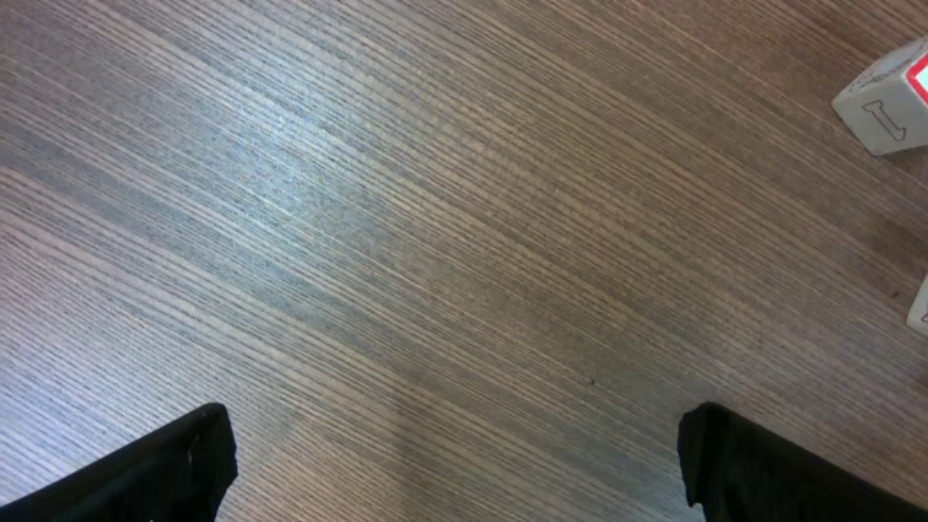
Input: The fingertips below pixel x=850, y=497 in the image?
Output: no
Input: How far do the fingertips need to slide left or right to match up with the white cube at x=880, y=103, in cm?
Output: right: 15.7cm
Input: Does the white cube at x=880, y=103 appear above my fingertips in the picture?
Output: yes
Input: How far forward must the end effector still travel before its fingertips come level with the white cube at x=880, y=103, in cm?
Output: about 11.3cm
